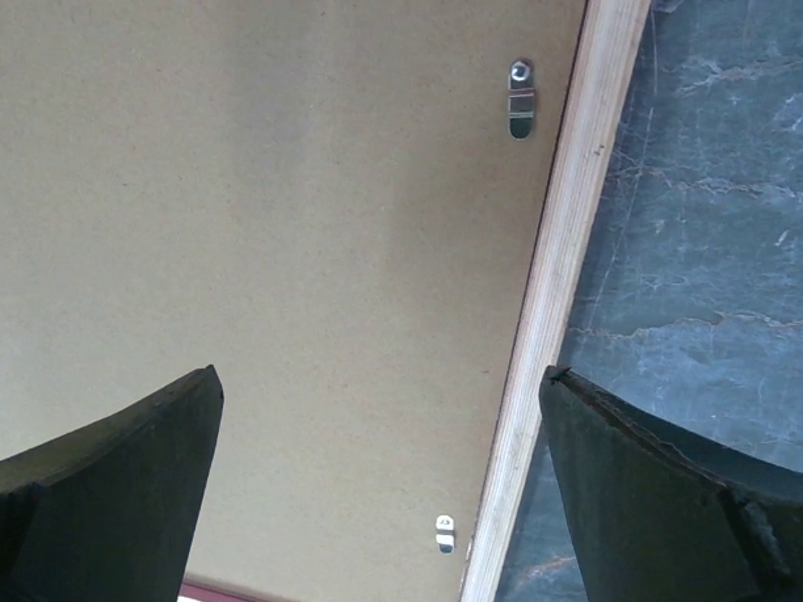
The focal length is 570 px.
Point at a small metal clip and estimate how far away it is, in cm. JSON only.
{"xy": [521, 72], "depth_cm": 18.4}
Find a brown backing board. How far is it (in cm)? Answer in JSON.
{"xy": [177, 186], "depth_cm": 23.0}
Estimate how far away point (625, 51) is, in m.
0.174
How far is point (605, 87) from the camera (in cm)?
18.0
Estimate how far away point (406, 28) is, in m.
0.186
